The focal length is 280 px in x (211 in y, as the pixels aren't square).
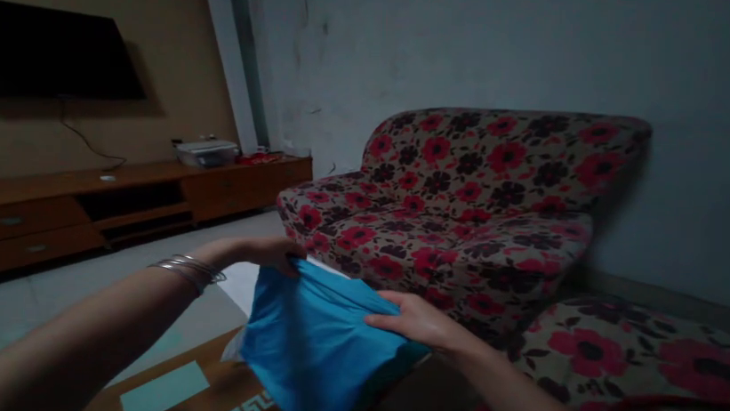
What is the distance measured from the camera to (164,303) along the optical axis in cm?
19.8

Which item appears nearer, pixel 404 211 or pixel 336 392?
pixel 336 392

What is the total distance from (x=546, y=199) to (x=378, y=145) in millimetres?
844

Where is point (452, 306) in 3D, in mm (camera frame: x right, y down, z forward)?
(299, 450, 890)

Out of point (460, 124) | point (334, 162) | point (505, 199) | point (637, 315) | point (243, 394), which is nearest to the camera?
point (637, 315)

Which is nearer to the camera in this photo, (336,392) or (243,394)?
(336,392)

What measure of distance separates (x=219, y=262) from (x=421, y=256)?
2.498ft

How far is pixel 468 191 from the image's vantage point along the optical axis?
1.312 meters

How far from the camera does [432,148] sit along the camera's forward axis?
142.7 cm

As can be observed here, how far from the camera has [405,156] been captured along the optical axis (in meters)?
1.509

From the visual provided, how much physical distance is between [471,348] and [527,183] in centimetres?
110.6

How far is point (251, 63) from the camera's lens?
2249mm

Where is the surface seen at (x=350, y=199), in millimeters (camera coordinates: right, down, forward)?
(-71, -30, 1354)

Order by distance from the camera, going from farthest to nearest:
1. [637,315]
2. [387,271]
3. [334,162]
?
[334,162] > [387,271] > [637,315]

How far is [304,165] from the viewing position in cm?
237.3

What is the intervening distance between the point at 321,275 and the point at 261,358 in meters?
0.246

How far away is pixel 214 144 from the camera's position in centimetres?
215.3

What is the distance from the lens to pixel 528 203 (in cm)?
117.5

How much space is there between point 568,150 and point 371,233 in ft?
2.595

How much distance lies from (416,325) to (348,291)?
9.9 centimetres

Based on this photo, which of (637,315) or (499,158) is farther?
(499,158)

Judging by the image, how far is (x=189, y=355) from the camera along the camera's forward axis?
2.221ft

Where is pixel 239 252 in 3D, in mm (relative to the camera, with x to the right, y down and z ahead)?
(-142, 69, 298)
